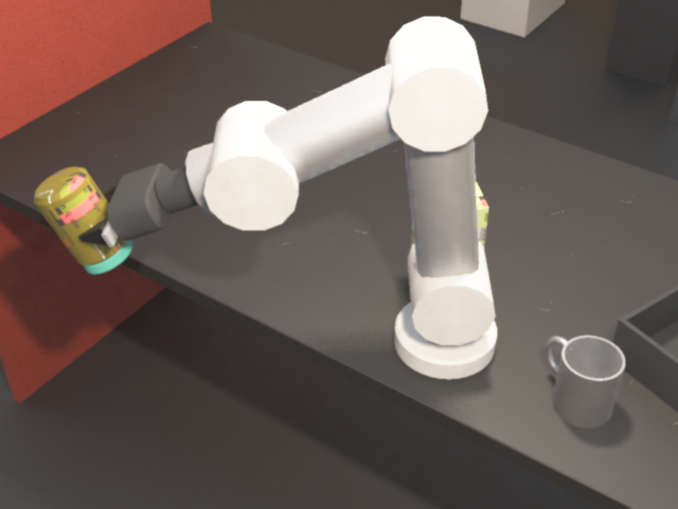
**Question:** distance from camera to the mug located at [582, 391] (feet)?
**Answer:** About 3.9 feet.

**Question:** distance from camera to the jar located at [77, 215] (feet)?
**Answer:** About 3.8 feet.

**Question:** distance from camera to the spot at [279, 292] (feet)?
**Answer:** About 4.7 feet.

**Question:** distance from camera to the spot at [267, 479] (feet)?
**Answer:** About 6.3 feet.

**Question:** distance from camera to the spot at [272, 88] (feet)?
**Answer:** About 6.3 feet.

